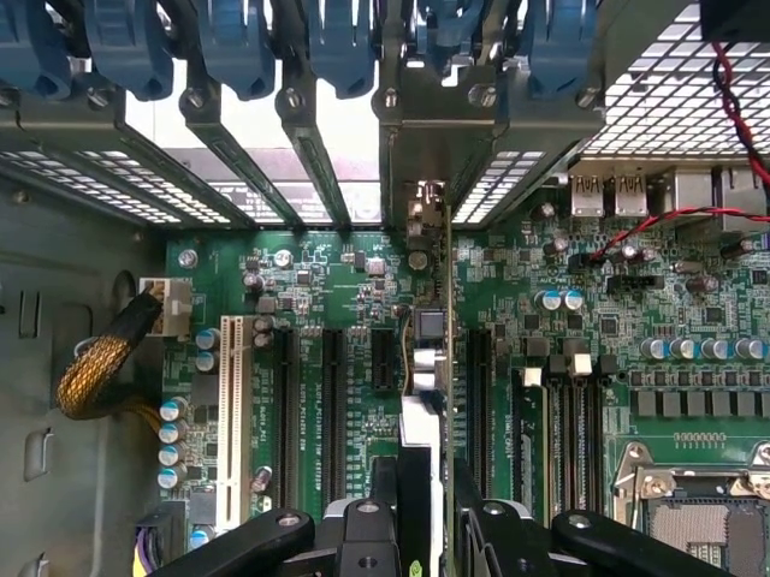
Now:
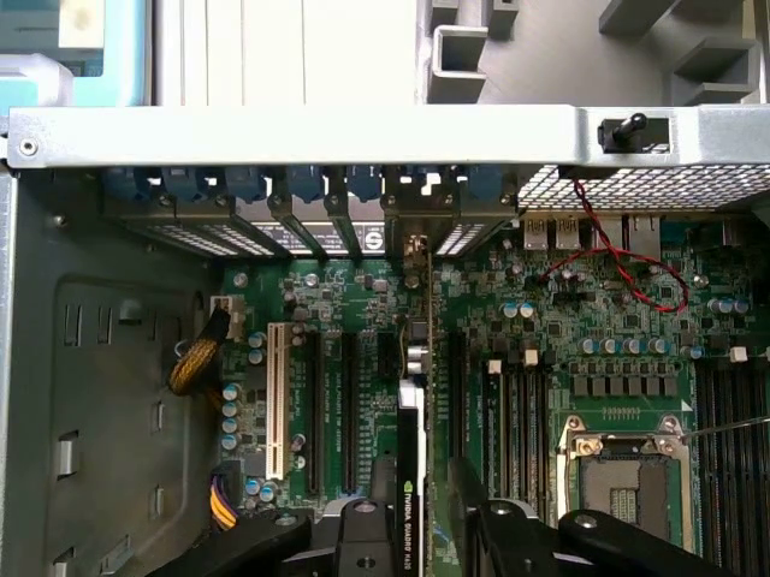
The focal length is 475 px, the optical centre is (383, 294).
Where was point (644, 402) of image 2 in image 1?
[731, 425]
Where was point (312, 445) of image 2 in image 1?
[281, 482]
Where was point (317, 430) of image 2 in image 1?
[288, 462]
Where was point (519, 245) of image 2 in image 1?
[561, 213]
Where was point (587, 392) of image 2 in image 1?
[656, 411]
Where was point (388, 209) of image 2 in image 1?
[384, 115]
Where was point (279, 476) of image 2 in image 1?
[235, 527]
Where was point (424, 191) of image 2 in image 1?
[446, 82]
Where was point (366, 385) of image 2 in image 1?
[356, 400]
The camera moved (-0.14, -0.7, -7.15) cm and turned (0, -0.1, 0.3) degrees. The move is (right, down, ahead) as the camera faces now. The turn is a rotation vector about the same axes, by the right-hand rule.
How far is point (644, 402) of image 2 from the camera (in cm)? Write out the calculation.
Match in image 1: (731, 425)
Lens distortion: small
With the camera's turn undone = (731, 425) rotated by (0, 0.1, -0.3) degrees = (733, 423)
Shift in x = 733 − 644 = 89 px
Pixels from centre = 733 − 383 = 350 px
Depth = (focal length × move right − pixels from centre × move ahead) ÷ shift = (475 × (-0.14) − 350 × (-7.15)) ÷ 89 = (-66.5 − (-2502.5)) ÷ 89 = 2436 ÷ 89 = 27.4 cm
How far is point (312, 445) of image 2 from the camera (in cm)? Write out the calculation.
Match in image 1: (281, 482)
Lens distortion: small
With the camera's turn undone = (281, 482) rotated by (0, 0.1, -0.3) degrees = (283, 482)
Shift in y = 482 − 445 = 37 px
Pixels from centre = 482 − 294 = 188 px
Depth = (focal length × move down − pixels from centre × move ahead) ÷ shift = (475 × (-0.7) − 188 × (-7.15)) ÷ 37 = (-332.5 − (-1344.2)) ÷ 37 = 1011.7 ÷ 37 = 27.3 cm
